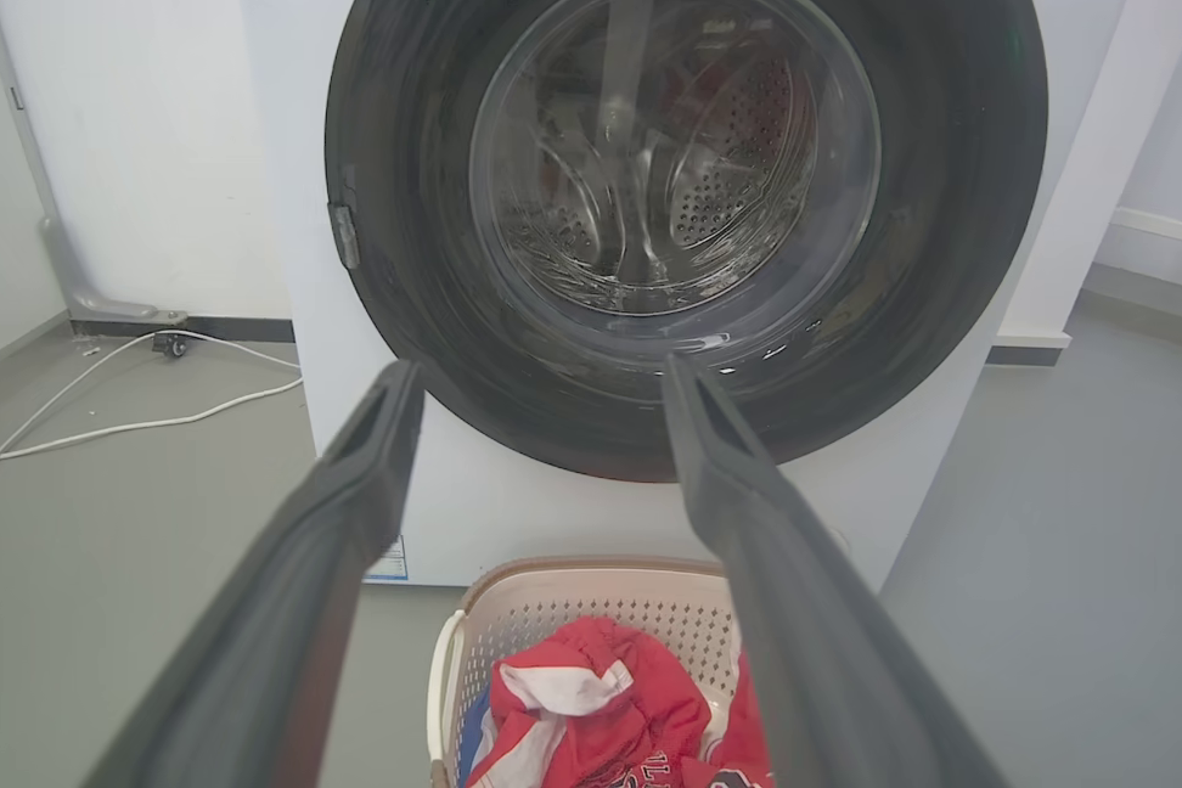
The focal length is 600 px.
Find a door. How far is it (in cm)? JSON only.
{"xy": [382, 156], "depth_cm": 41.2}
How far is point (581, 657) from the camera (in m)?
0.491
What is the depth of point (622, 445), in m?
0.511
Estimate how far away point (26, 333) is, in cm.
103.0
